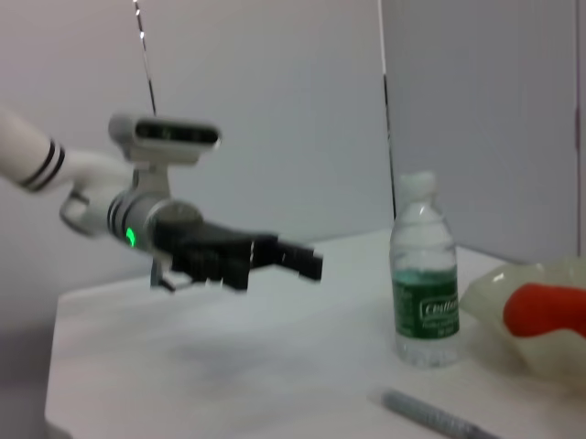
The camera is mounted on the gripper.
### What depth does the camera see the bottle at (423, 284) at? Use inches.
19.2 inches

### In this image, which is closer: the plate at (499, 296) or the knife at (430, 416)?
the knife

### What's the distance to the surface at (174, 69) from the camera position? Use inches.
34.7 inches

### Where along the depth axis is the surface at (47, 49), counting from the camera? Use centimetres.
82.2 centimetres

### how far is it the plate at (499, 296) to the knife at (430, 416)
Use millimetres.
194 millimetres

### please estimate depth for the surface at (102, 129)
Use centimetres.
86.6 centimetres

